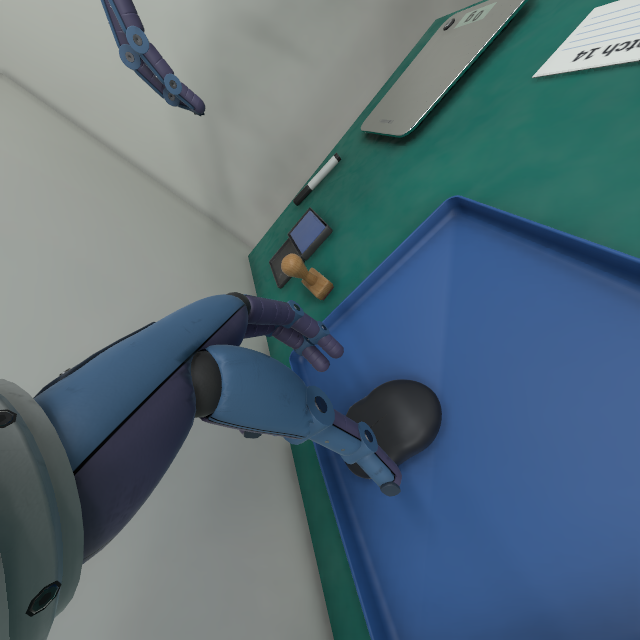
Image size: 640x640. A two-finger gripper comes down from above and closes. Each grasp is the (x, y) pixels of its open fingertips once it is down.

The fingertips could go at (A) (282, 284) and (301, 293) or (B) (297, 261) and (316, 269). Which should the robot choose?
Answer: B

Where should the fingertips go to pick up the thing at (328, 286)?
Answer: [[289, 285], [311, 256]]

